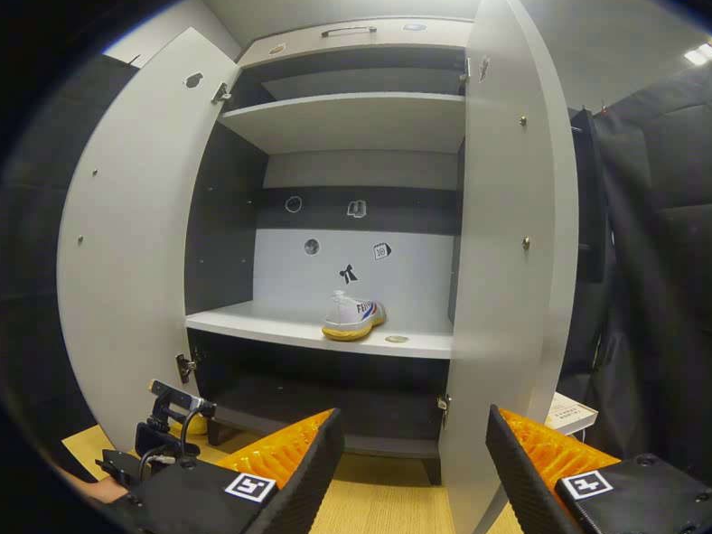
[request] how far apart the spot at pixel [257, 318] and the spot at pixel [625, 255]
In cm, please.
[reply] 106.5
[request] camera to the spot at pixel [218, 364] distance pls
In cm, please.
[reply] 53.2
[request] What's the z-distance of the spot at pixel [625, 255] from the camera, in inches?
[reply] 24.7
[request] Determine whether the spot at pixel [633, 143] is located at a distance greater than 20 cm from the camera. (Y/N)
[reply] Y
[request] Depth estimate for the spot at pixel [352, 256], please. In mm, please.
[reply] 661
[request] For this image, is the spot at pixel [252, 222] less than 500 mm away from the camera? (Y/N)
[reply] N
